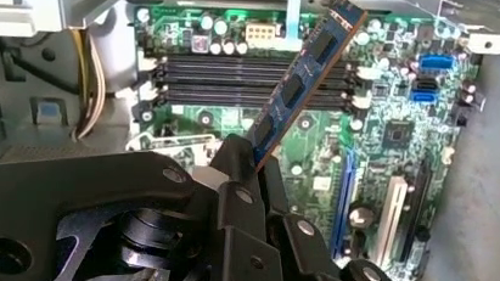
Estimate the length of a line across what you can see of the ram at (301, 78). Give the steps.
Physical size ≈ 5.1 cm
Opposite edges: (254, 149), (352, 4)
Size in pixels = √((352 - 254)² + (149 - 4)²) = 175 px
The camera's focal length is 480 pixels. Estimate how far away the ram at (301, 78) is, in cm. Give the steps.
Distance = focal length · physical size / size in pixels = 480 · 5.1 / 175 = 14.0 cm
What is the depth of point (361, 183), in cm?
38.8
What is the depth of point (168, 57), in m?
0.333
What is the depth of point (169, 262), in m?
0.111
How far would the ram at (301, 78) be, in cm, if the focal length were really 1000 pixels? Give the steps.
Distance = focal length · physical size / size in pixels = 1000 · 5.1 / 175 = 29.1 cm
